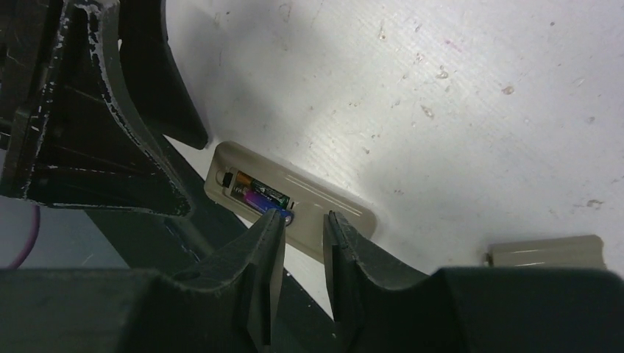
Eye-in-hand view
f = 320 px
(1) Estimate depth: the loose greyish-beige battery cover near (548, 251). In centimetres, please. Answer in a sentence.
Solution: The estimated depth of the loose greyish-beige battery cover near (548, 251) from the camera is 18.1 centimeters.
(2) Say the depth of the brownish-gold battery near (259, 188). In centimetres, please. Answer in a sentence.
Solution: Seen from the camera, the brownish-gold battery near (259, 188) lies at a depth of 22.8 centimeters.
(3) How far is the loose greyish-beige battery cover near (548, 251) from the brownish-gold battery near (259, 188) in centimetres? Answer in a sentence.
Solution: The distance separating the loose greyish-beige battery cover near (548, 251) and the brownish-gold battery near (259, 188) is roughly 18.2 centimeters.
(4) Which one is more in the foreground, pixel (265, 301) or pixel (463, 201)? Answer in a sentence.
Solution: Of pixel (265, 301) and pixel (463, 201), the shallower in depth is pixel (265, 301).
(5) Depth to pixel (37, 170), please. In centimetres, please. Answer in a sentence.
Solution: Seen from the camera, pixel (37, 170) lies at a depth of 14.5 centimeters.
